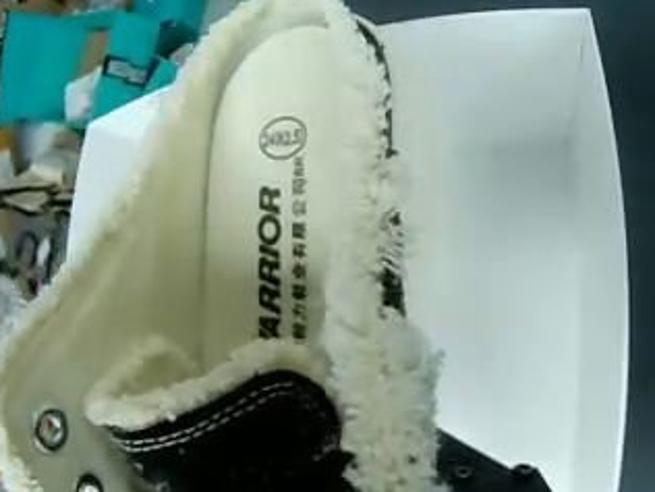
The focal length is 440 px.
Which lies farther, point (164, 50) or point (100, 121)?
point (164, 50)

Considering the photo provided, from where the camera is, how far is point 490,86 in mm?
197

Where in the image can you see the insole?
(258, 243)

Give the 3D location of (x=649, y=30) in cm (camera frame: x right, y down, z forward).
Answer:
(23.1, -17.1, 23.3)

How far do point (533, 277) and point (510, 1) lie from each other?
0.723 ft

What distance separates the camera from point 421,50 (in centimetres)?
17.3

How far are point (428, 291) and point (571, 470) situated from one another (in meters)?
0.152

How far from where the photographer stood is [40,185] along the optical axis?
1.302 metres

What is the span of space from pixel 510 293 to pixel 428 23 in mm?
175

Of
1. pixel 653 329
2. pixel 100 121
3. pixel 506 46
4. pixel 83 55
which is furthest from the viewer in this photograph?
pixel 83 55

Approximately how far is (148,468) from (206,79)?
0.096m

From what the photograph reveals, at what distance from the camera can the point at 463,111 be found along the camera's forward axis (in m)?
0.231

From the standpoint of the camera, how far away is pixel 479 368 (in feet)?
0.848

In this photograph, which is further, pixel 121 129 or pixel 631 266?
pixel 121 129

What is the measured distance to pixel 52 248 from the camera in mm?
1274

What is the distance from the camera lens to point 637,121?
0.234m

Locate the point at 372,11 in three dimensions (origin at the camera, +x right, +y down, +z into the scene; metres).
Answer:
(0.031, -0.204, 0.341)

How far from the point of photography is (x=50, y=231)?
1.255 meters
